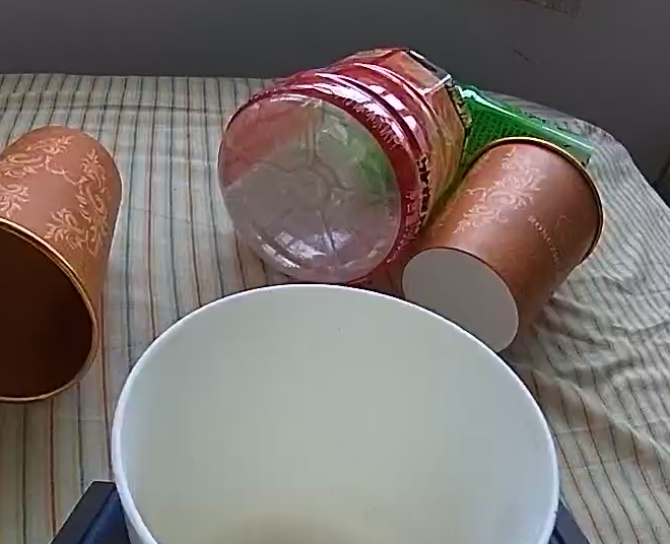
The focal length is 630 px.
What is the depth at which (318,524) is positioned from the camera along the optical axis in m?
0.153

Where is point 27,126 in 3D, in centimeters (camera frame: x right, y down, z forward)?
(-15.9, -7.9, 29.4)

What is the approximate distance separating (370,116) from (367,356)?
10.5 cm

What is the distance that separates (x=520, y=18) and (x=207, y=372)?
521 millimetres

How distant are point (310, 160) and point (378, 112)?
30 mm

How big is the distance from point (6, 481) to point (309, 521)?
0.093 metres

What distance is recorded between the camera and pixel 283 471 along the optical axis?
0.477ft

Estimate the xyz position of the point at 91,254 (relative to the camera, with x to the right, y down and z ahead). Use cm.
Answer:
(-7.1, -0.6, 17.5)

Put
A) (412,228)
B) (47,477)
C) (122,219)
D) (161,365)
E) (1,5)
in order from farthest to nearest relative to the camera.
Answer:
(1,5)
(122,219)
(412,228)
(47,477)
(161,365)

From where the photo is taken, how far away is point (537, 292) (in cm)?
22.8

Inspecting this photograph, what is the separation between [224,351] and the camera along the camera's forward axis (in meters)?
0.124

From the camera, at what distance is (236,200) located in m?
0.247

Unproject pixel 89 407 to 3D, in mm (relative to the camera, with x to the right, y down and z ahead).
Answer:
(-80, 43, 189)

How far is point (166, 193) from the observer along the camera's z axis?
0.918 ft

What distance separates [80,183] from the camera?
18.9 cm

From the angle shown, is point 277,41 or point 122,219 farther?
point 277,41

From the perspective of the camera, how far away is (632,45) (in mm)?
591

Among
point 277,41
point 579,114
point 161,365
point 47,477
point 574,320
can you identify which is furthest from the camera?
point 579,114

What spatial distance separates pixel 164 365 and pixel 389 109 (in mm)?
143

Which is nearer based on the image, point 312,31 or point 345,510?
point 345,510

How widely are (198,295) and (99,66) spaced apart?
0.289 meters

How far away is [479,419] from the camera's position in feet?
0.393

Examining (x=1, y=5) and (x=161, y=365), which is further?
(x=1, y=5)
